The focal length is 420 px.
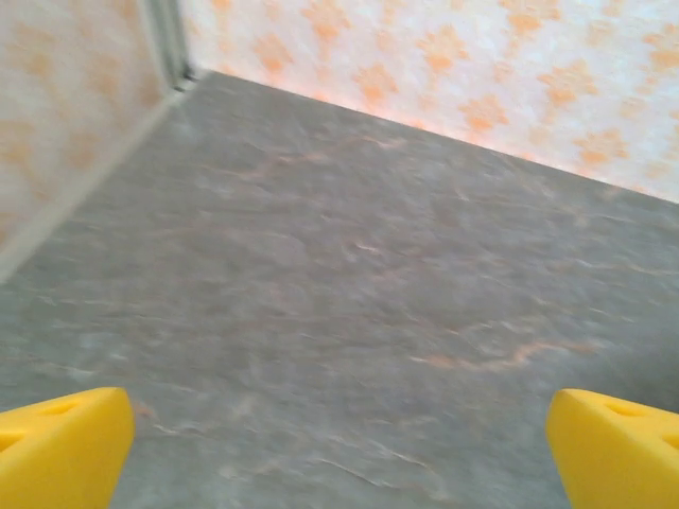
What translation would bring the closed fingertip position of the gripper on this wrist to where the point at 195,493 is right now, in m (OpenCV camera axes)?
(-0.096, 0.127, 0.188)

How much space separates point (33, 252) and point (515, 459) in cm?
44.8

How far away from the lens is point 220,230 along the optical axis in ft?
1.364

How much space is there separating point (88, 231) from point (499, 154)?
47.7 centimetres

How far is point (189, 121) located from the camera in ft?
1.673

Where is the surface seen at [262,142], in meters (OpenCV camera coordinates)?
(-0.086, -0.136, 0.500)

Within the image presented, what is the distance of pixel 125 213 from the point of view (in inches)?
16.39

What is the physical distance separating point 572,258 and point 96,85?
574 millimetres

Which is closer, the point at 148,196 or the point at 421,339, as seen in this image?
the point at 421,339

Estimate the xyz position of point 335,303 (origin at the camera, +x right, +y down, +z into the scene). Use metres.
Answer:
(0.001, 0.044, 0.379)

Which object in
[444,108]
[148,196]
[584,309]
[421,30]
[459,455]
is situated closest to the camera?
[459,455]

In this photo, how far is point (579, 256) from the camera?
1.446ft

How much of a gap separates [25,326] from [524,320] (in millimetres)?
433

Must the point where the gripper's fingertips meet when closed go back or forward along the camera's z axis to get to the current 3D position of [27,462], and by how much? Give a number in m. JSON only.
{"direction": "back", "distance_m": 0.029}

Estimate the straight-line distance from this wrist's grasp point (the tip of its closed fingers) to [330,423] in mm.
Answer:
242

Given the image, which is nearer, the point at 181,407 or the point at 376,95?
the point at 181,407

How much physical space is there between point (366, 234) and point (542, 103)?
26.4 centimetres

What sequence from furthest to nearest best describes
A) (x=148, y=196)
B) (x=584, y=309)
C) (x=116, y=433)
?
1. (x=148, y=196)
2. (x=584, y=309)
3. (x=116, y=433)

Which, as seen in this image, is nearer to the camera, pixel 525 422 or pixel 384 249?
pixel 525 422

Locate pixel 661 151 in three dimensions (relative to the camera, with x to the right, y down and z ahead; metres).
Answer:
(0.375, -0.120, 0.474)

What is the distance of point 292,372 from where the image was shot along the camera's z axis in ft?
1.107

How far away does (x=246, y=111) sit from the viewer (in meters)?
0.533

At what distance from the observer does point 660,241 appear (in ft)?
1.526

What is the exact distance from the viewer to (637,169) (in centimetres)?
49.8

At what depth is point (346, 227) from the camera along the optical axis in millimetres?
433

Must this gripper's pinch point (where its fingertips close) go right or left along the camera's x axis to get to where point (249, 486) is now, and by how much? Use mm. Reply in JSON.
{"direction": "left", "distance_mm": 60}

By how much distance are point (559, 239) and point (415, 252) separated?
0.549 ft
